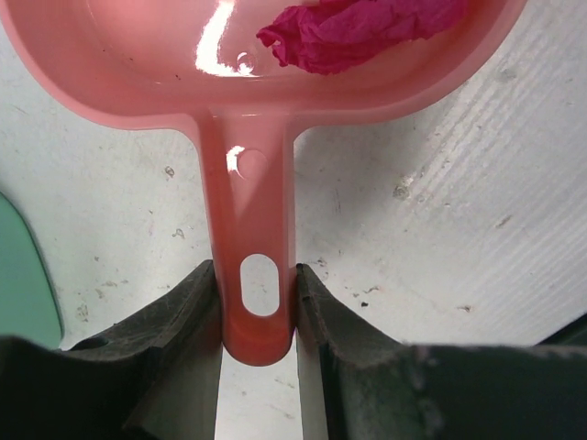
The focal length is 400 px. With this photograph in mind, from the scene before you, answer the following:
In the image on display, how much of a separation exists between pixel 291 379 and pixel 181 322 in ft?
0.626

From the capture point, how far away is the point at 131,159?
19.4 centimetres

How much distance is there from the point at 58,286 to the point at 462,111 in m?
0.273

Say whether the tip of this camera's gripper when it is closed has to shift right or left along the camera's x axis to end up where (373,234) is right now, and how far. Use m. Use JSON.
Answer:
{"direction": "right", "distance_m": 0.049}

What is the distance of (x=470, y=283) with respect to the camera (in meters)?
0.182

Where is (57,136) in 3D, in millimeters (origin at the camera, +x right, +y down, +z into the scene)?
(-122, -43, 198)

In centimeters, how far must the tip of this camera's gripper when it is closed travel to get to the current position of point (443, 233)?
8.2

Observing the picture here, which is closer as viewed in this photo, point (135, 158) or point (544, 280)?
point (544, 280)

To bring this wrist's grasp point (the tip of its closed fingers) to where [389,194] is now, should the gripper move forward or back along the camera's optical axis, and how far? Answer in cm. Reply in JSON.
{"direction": "forward", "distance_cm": 2.0}

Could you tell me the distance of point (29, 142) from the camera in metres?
0.206

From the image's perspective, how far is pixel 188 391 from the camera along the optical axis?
0.080 m

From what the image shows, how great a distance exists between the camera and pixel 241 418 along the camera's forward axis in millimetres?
300

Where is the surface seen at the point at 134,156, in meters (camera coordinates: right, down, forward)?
(-0.079, -0.031, 0.192)

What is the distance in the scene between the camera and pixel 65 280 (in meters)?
0.264

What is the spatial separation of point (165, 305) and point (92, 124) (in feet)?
0.438

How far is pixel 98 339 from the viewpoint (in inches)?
2.94

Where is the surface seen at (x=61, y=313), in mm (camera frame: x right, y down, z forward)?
(-174, 70, 287)

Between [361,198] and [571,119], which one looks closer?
[571,119]

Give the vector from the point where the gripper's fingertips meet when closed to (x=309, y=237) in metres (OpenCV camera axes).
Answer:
(0.021, -0.010, 0.043)

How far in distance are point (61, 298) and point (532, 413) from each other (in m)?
0.312

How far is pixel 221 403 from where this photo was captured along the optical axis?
297 mm

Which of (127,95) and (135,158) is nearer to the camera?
(127,95)

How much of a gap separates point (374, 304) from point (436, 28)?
0.447 feet

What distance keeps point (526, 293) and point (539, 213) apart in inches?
1.63

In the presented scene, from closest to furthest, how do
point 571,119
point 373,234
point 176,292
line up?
1. point 176,292
2. point 571,119
3. point 373,234

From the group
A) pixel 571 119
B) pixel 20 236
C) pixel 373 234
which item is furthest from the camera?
pixel 20 236

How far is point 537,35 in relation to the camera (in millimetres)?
127
